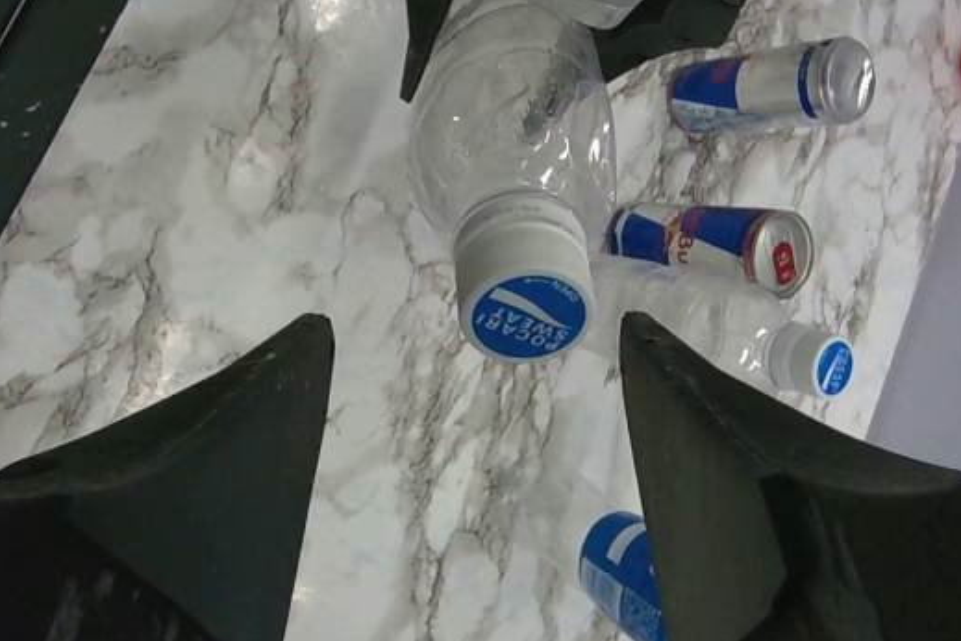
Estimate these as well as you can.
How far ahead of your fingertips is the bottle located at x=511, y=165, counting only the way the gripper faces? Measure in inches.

Looks like 1.5 inches.

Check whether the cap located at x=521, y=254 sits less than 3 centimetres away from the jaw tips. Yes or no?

yes

